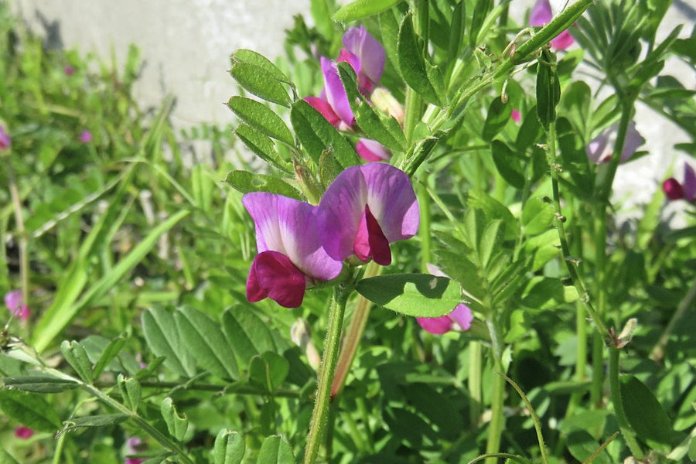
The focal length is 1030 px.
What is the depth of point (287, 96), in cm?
20.7
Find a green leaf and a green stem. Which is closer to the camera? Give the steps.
Green leaf: at (412, 293), depth ~ 19.8 cm
Green stem: at (620, 404), depth ~ 23.0 cm
Comparison: 19.8 < 23.0
Closer: green leaf
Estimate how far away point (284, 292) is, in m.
0.20
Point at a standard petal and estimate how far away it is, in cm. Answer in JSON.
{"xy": [342, 213], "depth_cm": 19.0}
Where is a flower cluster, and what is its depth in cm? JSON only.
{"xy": [329, 231], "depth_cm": 19.0}
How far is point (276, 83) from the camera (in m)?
0.21
